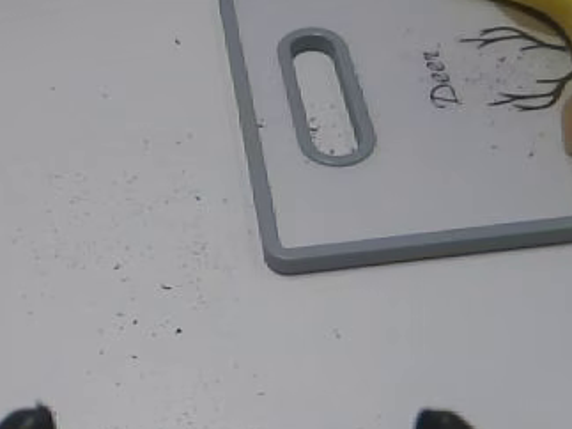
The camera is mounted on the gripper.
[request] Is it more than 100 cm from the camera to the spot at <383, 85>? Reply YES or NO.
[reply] NO
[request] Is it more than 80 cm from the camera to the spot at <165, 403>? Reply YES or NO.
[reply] NO
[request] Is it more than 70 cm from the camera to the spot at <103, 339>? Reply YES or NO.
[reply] NO
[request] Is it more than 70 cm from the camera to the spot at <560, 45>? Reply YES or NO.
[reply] NO
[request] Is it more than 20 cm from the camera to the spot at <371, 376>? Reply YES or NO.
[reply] YES
